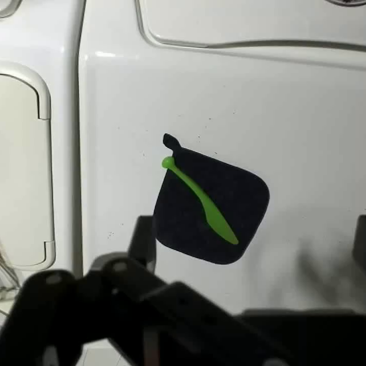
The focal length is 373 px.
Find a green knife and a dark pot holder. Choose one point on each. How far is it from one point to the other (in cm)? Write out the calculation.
Green knife: at (215, 218), depth ~ 57.4 cm
Dark pot holder: at (184, 229), depth ~ 58.8 cm
Gap across the image ~ 5.1 cm
Depth gap = 58.8 - 57.4 = 1.4 cm
Distance = sqrt(gap across the image**2 + depth gap**2) = sqrt(5.1**2 + 1.4**2) = 5.3 cm
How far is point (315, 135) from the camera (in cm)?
52.8
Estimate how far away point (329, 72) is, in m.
0.49
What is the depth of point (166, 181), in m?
0.56
